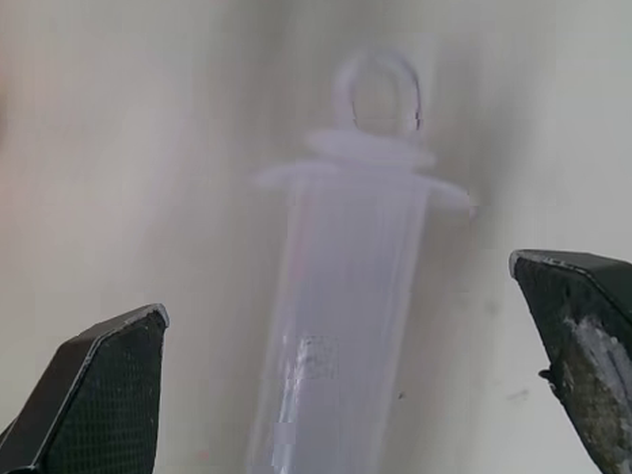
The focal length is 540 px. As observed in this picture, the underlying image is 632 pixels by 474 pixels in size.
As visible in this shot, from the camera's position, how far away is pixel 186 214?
0.479 ft

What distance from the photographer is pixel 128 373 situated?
0.270ft

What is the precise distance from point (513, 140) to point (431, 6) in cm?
4.1

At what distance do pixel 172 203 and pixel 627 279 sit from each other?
0.110m

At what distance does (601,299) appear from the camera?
0.244ft

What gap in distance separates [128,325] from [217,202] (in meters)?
0.063

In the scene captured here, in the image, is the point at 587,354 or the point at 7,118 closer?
the point at 587,354

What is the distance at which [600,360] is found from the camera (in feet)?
0.247

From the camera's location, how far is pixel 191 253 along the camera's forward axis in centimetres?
14.3

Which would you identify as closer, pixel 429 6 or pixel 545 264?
pixel 545 264

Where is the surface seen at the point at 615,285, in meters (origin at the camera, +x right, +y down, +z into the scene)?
(0.041, 0.007, 0.075)

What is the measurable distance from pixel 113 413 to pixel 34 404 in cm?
1.2

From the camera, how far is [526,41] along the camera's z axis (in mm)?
141

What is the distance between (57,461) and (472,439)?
9.5 cm

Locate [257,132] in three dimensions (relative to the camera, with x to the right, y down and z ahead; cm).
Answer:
(-1.6, -2.8, 14.6)

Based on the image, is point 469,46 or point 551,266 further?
point 469,46

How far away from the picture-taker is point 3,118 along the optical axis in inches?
6.17

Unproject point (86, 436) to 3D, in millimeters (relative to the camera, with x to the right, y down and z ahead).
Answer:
(-30, 26, 66)

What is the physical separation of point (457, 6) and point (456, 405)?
0.331 ft

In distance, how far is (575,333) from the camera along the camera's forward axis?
0.268 feet

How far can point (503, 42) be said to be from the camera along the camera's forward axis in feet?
0.463
